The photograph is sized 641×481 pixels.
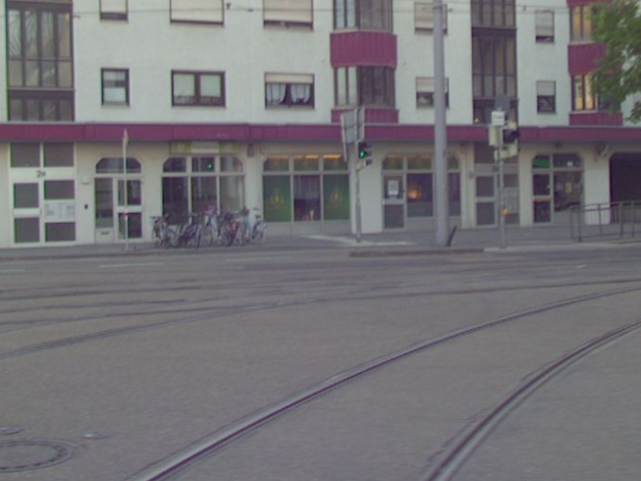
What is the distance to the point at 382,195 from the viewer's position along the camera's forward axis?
1428 inches

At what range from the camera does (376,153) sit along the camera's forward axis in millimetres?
36101

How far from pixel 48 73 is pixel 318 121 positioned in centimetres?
920

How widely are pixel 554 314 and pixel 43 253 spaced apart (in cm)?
1777

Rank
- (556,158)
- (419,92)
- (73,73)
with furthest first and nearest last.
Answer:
(556,158) → (419,92) → (73,73)

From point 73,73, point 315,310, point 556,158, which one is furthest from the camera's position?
point 556,158

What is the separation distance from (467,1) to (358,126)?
9.15 meters

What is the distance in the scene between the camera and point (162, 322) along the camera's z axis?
11380mm

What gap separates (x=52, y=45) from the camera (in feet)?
111

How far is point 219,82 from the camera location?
33.7 metres

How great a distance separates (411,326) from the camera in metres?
10.5

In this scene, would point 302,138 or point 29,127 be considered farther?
point 302,138

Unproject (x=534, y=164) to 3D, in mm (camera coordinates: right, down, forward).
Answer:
(8439, -2954, 39195)

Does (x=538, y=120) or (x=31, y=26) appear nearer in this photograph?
(x=31, y=26)

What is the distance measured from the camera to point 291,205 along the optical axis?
3479 centimetres

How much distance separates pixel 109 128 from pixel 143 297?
57.4ft

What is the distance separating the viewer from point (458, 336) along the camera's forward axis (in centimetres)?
991

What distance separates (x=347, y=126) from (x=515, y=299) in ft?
66.3

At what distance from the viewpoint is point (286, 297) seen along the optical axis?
1343 cm

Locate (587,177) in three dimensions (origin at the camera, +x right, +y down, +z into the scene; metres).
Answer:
(10.81, -2.53, 40.25)

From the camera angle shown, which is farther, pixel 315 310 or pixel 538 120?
pixel 538 120

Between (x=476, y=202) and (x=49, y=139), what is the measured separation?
16.4 metres

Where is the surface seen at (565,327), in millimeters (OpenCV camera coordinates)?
(2503, 859, 10229)
